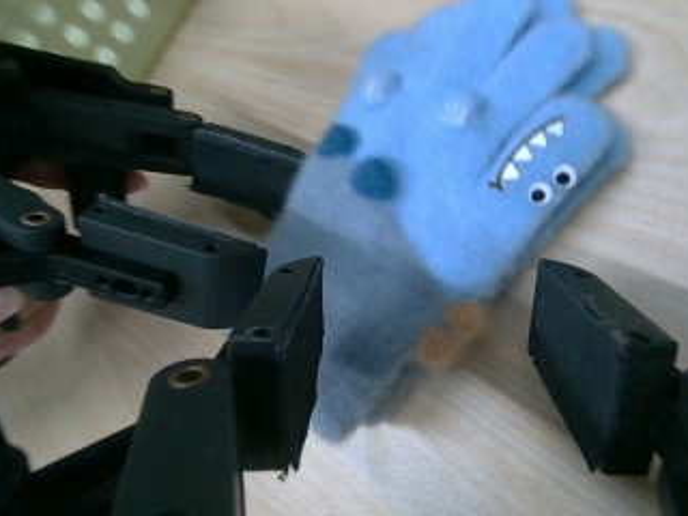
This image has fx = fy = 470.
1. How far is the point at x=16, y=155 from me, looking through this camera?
About 15.2 cm
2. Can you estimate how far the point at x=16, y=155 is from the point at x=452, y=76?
About 13.6 cm
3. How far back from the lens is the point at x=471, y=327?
About 11.6 cm
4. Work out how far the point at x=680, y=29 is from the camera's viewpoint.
About 11.8 cm
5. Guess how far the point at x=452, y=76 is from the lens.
About 13.7 cm
